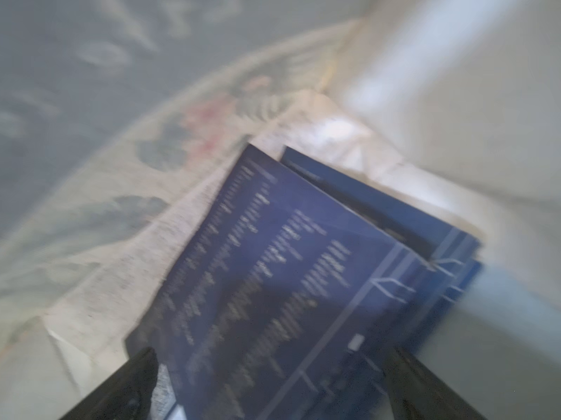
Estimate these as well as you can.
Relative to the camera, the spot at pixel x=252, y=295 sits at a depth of 5.6 inches.
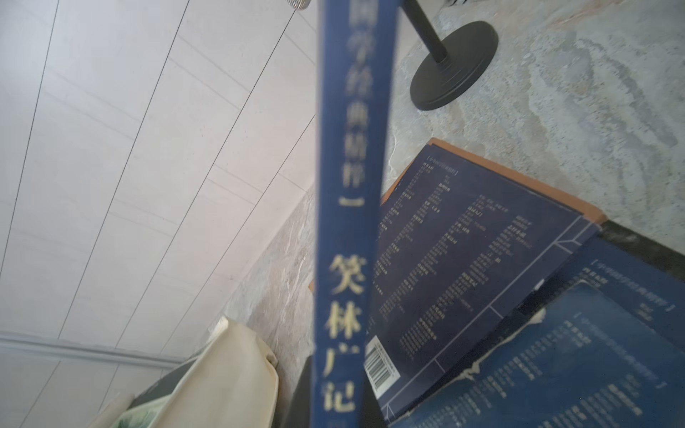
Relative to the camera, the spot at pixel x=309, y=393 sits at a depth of 2.8 inches.
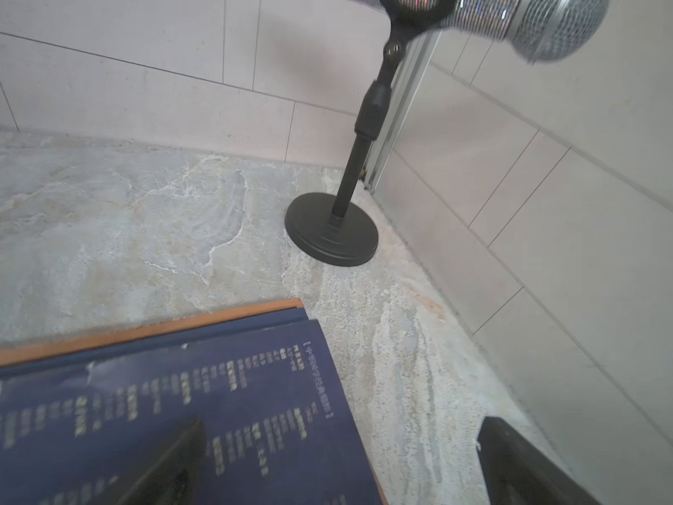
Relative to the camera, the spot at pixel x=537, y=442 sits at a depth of 8.8 inches.
